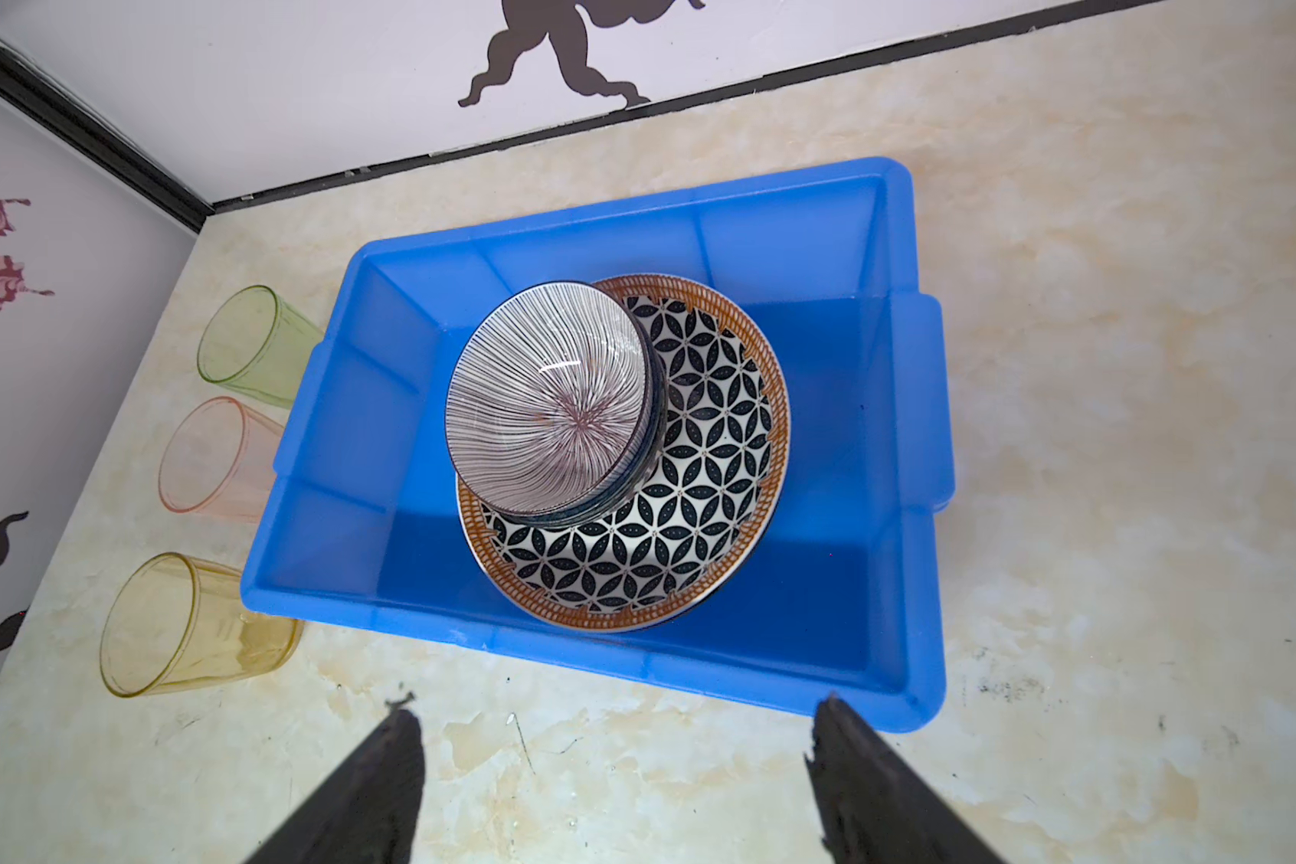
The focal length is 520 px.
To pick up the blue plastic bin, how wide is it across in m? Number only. 0.238
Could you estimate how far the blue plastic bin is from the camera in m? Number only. 0.278
